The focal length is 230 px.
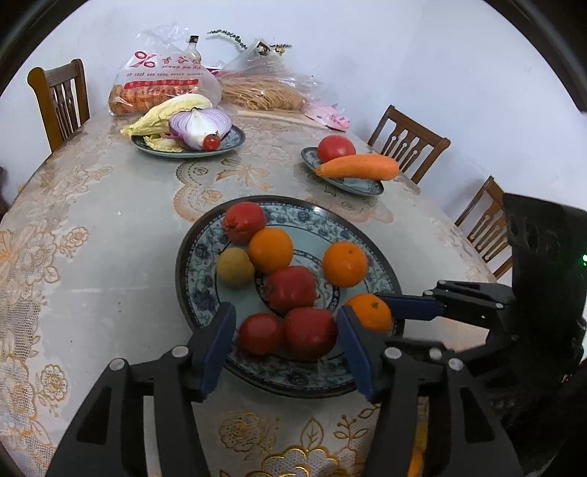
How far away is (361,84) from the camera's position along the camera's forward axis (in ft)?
3.457

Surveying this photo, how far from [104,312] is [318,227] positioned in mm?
195

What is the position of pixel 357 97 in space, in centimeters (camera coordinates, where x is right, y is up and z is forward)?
(47.1, 97.5, 112.4)

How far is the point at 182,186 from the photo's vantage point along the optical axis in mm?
216

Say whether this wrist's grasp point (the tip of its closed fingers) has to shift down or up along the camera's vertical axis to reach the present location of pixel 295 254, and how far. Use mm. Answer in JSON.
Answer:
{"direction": "up", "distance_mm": 32}

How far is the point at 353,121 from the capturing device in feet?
4.152

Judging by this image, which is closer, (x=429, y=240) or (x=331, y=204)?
(x=331, y=204)

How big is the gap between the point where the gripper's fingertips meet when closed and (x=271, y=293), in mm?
12

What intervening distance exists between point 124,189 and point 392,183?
1.565 feet

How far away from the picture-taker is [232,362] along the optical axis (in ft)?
0.334

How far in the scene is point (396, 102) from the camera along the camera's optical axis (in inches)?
44.31

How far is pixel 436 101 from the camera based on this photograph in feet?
2.866

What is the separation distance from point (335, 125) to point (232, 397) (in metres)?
0.709

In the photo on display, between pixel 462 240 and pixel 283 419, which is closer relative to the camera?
pixel 283 419

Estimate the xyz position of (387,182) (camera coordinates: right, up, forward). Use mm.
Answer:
(217, 142, 418)

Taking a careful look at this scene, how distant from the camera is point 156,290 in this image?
0.133 meters

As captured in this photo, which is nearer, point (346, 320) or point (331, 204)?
point (346, 320)

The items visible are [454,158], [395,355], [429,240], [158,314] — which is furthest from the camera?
[454,158]

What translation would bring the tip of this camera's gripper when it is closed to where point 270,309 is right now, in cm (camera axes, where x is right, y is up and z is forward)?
(-0.8, -0.4, 1.3)

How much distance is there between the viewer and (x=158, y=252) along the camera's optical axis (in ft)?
0.501

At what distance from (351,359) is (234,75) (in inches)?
29.06

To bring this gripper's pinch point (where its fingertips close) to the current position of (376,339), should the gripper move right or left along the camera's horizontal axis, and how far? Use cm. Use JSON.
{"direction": "right", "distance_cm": 3.9}

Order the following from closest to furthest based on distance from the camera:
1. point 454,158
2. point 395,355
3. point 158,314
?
point 395,355 < point 158,314 < point 454,158

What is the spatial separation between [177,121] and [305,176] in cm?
19.5

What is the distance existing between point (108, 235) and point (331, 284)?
0.626ft

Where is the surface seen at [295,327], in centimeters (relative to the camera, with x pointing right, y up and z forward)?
(0.6, -4.0, 11.3)

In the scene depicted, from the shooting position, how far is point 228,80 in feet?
1.660
